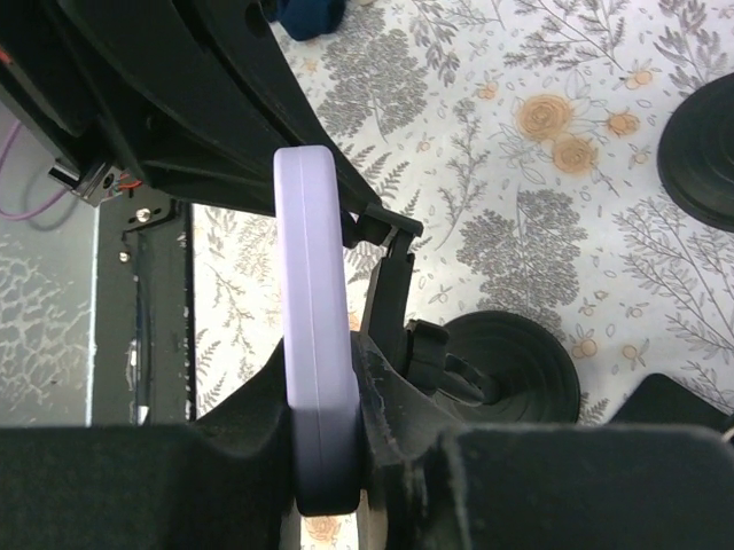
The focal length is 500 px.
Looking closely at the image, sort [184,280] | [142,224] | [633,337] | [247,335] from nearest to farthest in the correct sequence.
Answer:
1. [633,337]
2. [247,335]
3. [184,280]
4. [142,224]

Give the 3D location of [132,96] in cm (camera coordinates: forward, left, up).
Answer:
(13.4, 6.5, 5.0)

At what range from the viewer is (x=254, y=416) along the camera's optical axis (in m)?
0.082

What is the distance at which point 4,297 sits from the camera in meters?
0.570

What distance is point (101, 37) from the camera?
98mm

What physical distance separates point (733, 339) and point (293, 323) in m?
0.327

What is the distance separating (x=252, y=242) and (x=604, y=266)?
292 mm

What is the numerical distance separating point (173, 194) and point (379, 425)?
133mm

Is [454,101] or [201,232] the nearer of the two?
[454,101]

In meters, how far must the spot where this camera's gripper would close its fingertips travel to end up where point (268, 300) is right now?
0.298

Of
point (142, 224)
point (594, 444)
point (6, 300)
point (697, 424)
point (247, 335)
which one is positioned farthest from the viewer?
point (6, 300)

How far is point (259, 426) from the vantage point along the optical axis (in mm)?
77

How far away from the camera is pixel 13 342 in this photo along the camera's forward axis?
54.4 centimetres

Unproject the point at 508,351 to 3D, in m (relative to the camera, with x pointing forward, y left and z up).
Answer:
(0.352, -0.098, -0.053)

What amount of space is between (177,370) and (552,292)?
0.331 metres

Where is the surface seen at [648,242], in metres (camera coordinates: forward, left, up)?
(0.343, -0.188, 0.022)

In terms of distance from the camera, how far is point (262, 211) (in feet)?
0.600

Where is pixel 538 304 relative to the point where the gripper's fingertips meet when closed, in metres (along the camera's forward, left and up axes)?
(0.209, -0.131, -0.001)

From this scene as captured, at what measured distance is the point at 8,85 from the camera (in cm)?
11.4

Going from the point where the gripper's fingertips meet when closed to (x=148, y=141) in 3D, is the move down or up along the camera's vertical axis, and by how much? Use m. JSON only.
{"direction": "up", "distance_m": 0.062}

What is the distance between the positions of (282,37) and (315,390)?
51.0 centimetres

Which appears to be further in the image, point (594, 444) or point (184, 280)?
point (184, 280)

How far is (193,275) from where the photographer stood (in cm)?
47.9

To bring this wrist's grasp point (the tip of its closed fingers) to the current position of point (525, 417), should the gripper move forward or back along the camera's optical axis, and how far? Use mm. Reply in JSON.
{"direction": "forward", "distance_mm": 189}

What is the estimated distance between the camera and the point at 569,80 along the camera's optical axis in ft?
1.284

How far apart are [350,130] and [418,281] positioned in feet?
0.522

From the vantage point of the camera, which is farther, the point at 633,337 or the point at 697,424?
the point at 633,337
